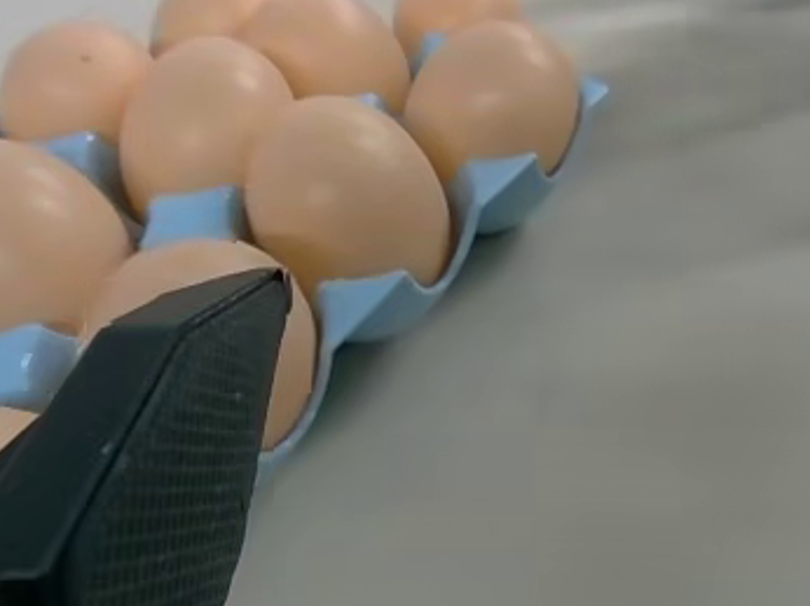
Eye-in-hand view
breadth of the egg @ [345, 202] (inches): 1.6
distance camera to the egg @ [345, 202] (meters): 0.183
